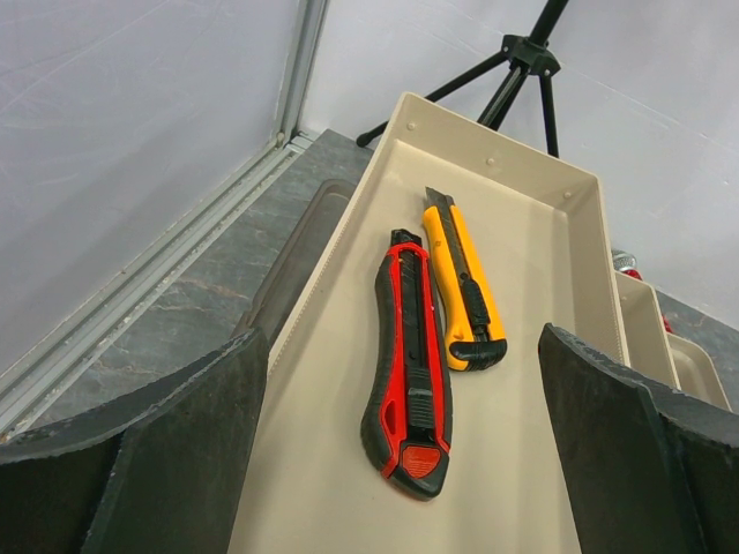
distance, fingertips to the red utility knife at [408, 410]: 3.0 inches
